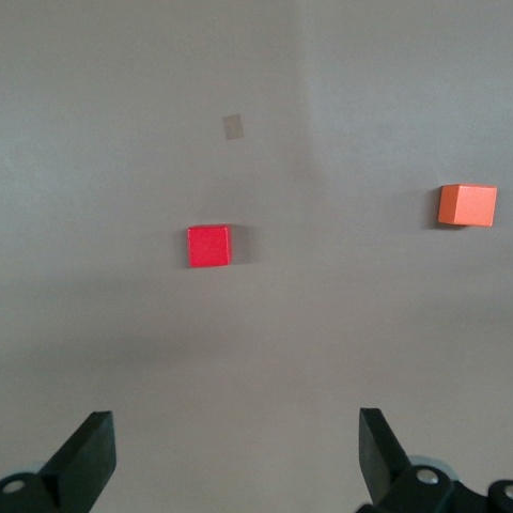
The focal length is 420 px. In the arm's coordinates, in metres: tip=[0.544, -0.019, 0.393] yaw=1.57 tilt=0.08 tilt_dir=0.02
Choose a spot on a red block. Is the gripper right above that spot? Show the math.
Red block: pixel (208, 241)
Going straight down, the gripper lands at: (257, 258)
Gap right in the picture ≈ -0.058 m
Gap up in the picture ≈ 0.030 m
Picture right, in the arm's axes = (cos(yaw), sin(yaw)) = (cos(1.57), sin(1.57)) = (0.001, 1.000)
Picture up, in the arm's axes = (-sin(yaw), cos(yaw)) = (-1.000, 0.001)
Move = gap right · picture right + gap up · picture up = -0.058 · (0.001, 1.000) + 0.030 · (-1.000, 0.001) = (-0.030, -0.058) m
Goal = tip + move = (0.544, -0.019) + (-0.030, -0.058) = (0.514, -0.077) m
Distance to move = √((-0.030)² + (-0.058)²) = 0.065 m
Lined up (within 0.02 m)? 0.065 ≥ 0.02, so no
